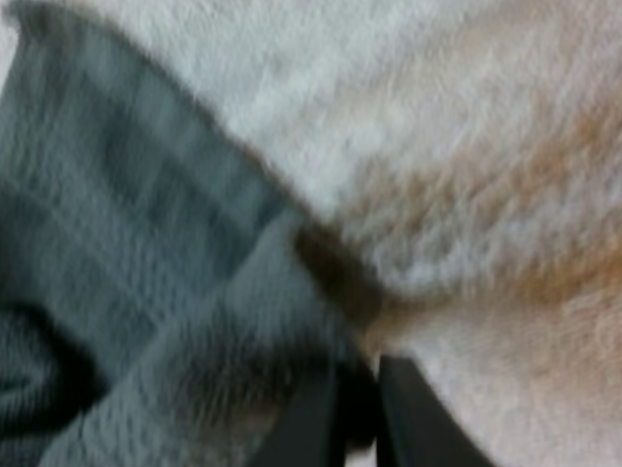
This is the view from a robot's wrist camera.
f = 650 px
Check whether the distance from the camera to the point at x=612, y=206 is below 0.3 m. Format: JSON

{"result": true}

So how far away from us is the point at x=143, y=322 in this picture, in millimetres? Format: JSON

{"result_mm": 173}

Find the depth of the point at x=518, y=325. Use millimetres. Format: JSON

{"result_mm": 178}

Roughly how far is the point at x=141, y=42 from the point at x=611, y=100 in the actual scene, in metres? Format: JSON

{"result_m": 0.142}

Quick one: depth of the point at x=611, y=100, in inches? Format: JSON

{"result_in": 6.3}

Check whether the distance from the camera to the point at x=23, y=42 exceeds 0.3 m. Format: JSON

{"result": false}

